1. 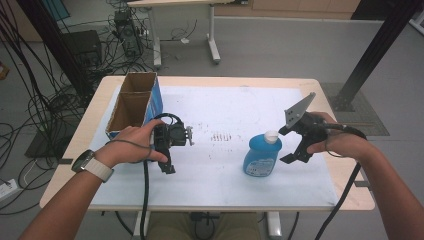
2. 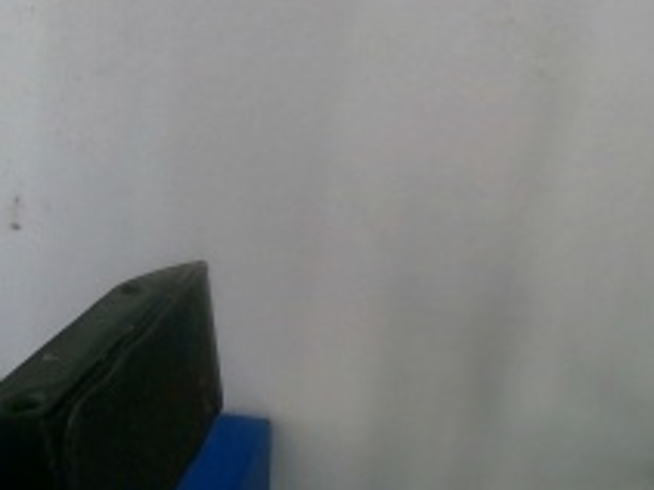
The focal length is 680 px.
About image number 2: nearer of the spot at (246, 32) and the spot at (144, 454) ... the spot at (144, 454)
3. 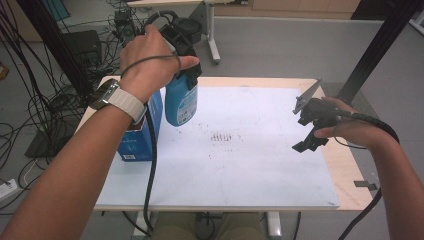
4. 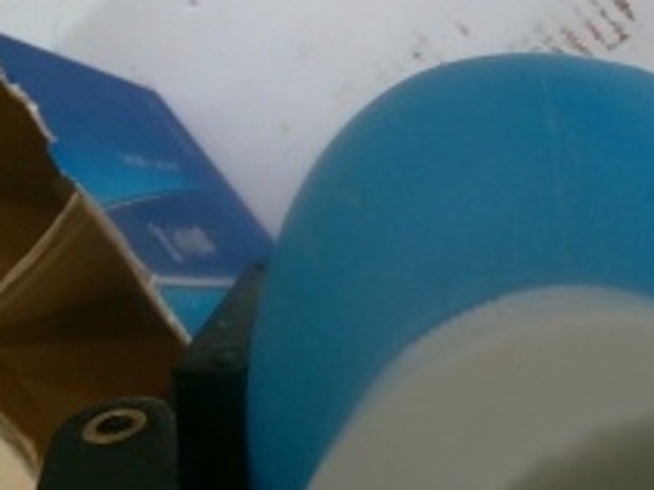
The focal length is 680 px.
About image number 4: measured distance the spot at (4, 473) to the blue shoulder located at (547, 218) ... 55.4cm
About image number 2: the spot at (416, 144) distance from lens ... 18.9cm
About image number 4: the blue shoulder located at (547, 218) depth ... 7.7cm
